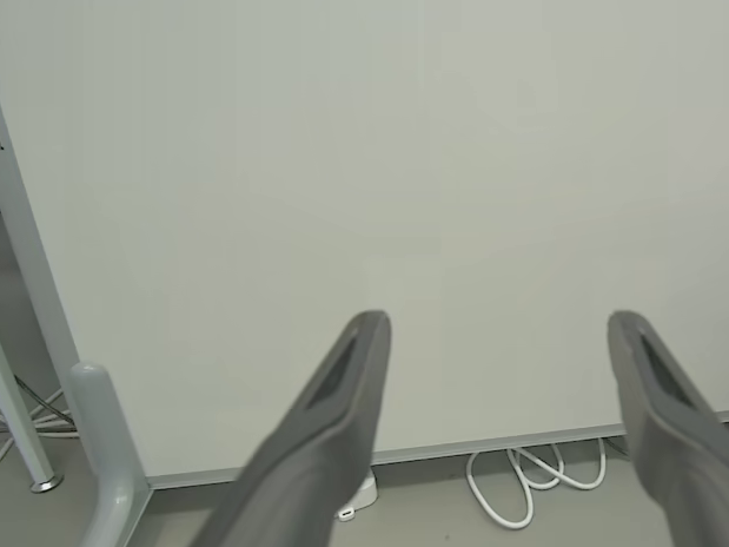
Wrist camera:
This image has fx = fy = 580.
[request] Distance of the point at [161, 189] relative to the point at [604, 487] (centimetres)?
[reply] 63.8 centimetres
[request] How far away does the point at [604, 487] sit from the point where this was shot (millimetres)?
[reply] 729 millimetres
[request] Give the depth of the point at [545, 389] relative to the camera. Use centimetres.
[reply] 69.8 centimetres
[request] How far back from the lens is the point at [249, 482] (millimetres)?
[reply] 77 millimetres
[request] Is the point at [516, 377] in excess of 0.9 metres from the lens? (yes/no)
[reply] No
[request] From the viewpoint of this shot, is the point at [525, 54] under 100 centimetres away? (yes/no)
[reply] Yes
